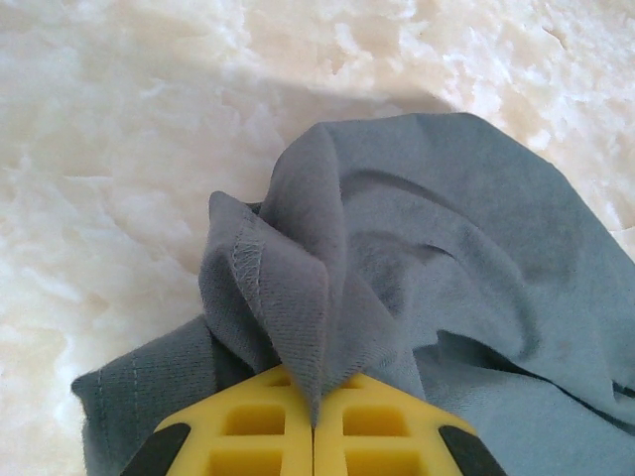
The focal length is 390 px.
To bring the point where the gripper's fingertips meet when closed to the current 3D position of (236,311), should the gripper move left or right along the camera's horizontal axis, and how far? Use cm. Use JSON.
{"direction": "left", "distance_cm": 1.9}

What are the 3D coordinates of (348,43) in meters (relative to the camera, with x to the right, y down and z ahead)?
(0.026, -0.139, 0.271)

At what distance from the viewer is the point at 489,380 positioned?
19.3 cm

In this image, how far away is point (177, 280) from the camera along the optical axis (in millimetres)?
213

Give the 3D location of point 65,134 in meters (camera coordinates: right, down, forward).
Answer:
(-0.132, -0.058, 0.209)

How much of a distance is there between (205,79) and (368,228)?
0.137m

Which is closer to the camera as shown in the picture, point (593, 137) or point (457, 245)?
point (457, 245)

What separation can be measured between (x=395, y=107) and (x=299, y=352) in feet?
0.781

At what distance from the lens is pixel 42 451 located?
182 mm

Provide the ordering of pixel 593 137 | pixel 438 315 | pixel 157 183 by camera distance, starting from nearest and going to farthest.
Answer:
pixel 438 315 < pixel 157 183 < pixel 593 137

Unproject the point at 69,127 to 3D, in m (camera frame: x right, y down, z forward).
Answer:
(-0.131, -0.062, 0.210)

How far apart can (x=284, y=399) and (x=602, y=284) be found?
0.225 meters

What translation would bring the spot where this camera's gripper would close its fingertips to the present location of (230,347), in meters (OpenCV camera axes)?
(-0.021, -0.008, 0.002)

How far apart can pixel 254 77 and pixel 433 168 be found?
0.409 feet

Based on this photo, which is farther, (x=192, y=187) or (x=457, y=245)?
(x=192, y=187)

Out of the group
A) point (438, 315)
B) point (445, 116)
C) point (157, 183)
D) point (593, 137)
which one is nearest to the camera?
point (438, 315)

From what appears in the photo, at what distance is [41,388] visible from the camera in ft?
0.612

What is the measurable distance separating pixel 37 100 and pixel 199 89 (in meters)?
0.086

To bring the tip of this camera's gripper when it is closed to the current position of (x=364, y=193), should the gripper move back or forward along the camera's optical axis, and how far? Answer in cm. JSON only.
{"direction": "forward", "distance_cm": 10.9}

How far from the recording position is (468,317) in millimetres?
198

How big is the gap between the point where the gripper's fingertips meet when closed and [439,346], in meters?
0.124

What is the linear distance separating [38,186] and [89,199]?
2.5 cm

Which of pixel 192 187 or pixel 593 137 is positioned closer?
pixel 192 187

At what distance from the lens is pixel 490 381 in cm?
19.2

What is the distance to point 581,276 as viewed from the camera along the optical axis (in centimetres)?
21.5

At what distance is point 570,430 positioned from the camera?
0.211 m

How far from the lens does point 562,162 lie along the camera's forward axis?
0.313 meters
